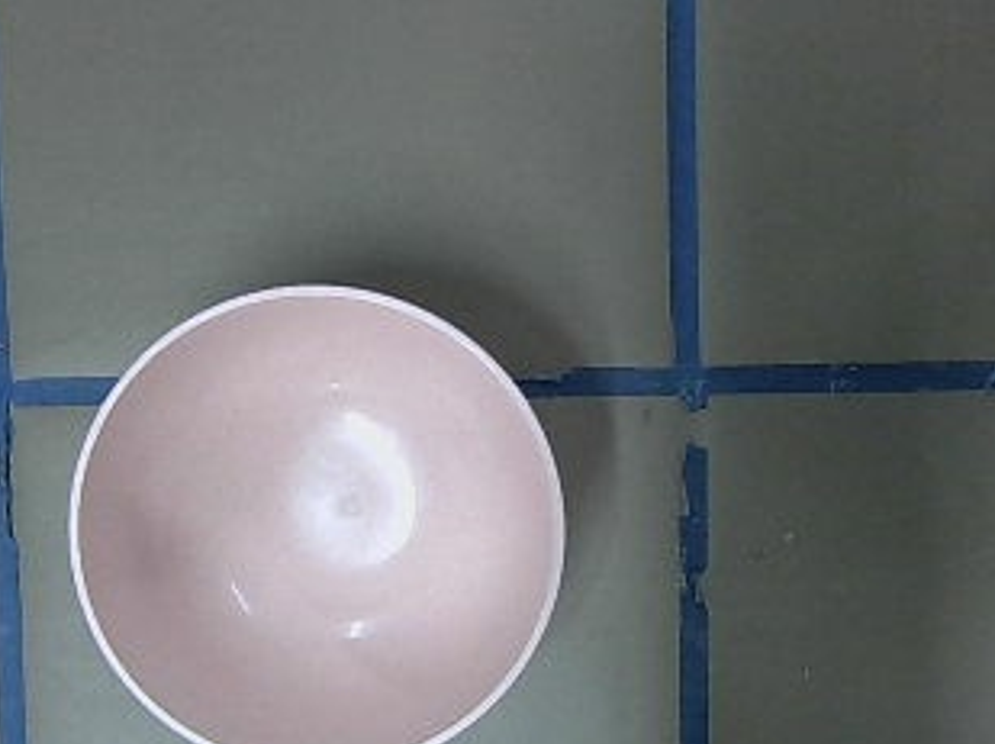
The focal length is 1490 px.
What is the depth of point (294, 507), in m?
0.511
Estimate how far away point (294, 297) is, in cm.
44.9
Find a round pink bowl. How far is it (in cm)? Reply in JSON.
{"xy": [320, 529], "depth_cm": 51.2}
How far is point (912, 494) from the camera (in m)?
0.517
